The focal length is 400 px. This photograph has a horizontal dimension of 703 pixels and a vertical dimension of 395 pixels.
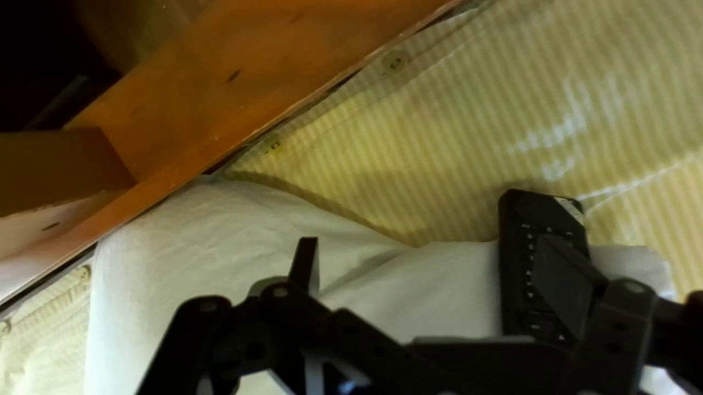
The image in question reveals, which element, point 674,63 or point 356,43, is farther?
point 674,63

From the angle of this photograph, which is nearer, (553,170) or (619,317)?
(619,317)

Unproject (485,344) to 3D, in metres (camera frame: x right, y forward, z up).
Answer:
(0.031, 0.095, -0.034)

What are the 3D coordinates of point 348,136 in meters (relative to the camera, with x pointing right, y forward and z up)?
(-0.004, 0.308, 0.049)

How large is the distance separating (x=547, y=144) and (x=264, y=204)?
0.649 feet

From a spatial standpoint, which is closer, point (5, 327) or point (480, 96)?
point (480, 96)

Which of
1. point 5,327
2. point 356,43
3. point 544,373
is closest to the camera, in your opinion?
point 544,373

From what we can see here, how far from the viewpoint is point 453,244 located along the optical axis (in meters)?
0.267

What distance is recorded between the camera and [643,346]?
0.279 ft

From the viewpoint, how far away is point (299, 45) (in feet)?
0.660

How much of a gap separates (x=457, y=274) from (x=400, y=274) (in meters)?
0.034

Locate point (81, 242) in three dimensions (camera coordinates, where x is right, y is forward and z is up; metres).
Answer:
(-0.181, 0.267, -0.028)

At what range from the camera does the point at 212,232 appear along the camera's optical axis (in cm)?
26.2

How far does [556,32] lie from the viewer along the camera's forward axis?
26.2 cm

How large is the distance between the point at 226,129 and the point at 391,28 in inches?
4.01

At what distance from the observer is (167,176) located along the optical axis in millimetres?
238

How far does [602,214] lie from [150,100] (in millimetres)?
301

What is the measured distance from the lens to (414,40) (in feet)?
0.941

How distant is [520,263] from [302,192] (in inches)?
6.64

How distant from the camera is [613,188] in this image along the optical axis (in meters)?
0.275

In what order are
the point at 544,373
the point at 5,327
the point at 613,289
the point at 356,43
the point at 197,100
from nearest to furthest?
the point at 544,373, the point at 613,289, the point at 356,43, the point at 197,100, the point at 5,327

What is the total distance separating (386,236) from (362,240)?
0.045m

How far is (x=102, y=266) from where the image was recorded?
0.269m
